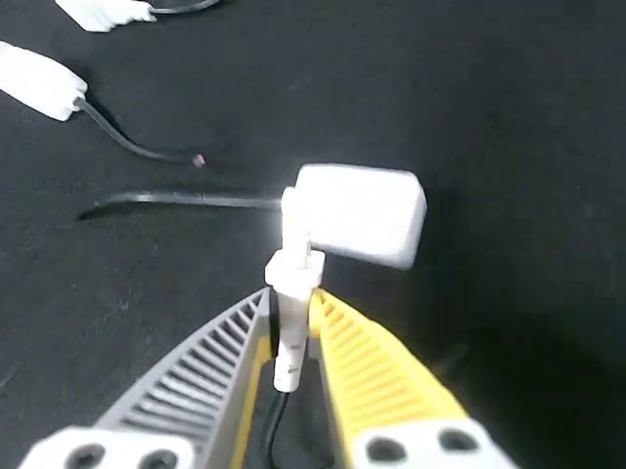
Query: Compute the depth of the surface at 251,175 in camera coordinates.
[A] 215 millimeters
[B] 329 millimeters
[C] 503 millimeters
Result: A
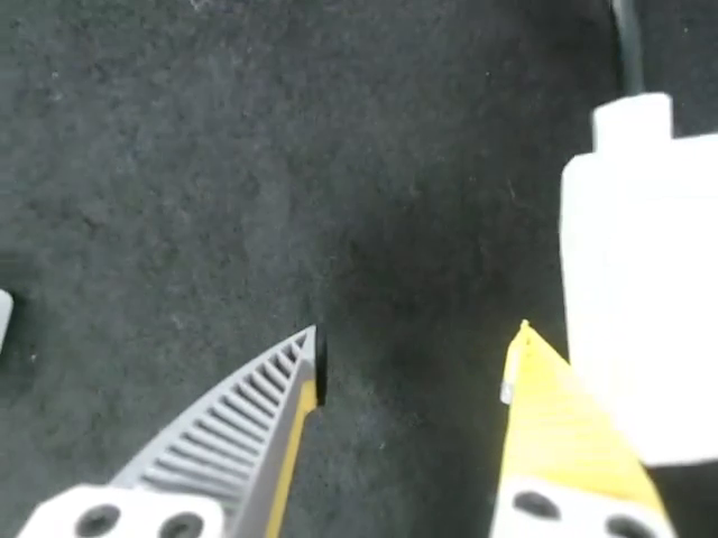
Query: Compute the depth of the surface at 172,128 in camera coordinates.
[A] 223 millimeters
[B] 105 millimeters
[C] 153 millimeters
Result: C
